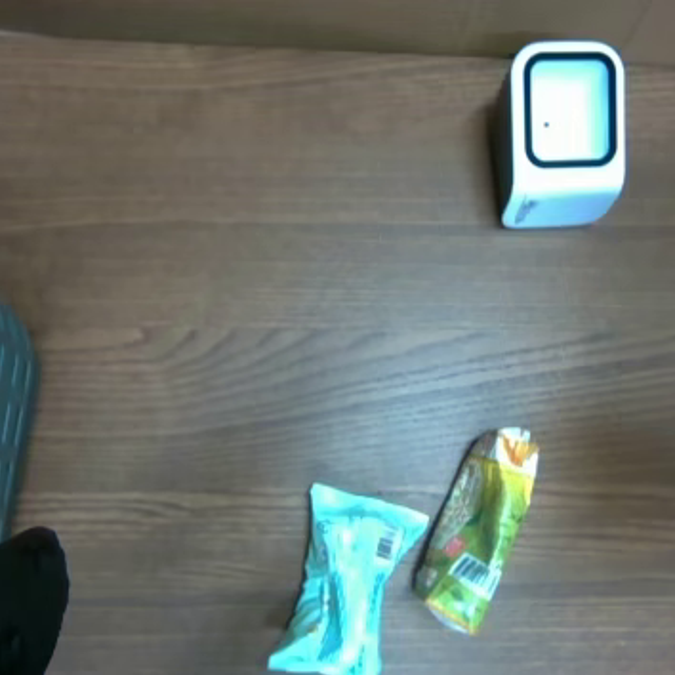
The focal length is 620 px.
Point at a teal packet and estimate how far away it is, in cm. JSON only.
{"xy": [367, 531], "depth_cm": 43.1}
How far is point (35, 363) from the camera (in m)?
0.45
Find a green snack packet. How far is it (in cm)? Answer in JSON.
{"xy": [468, 552], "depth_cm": 41.4}
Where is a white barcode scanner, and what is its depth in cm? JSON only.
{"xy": [557, 122], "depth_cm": 46.6}
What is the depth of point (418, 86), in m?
0.55
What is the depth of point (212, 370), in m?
0.47
